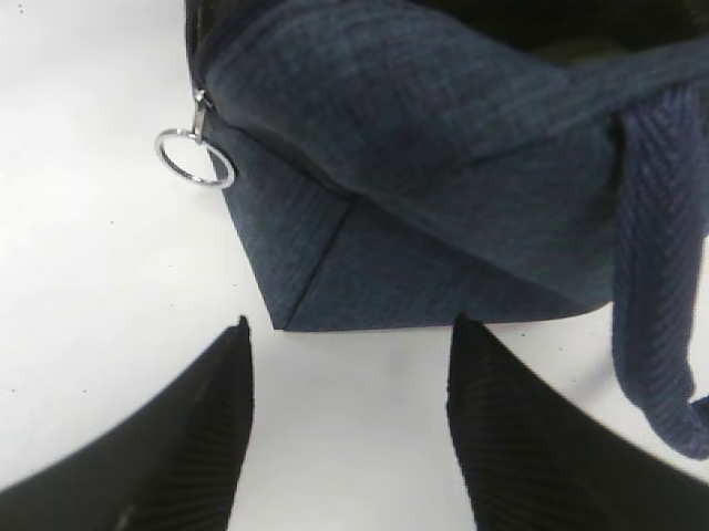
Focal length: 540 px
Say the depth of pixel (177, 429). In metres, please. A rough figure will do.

0.08 metres

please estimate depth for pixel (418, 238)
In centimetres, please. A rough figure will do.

18 centimetres

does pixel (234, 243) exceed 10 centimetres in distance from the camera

yes

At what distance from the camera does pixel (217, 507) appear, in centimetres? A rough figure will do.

10 centimetres

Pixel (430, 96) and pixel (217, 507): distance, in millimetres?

81 millimetres

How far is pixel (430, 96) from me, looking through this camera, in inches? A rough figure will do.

4 inches

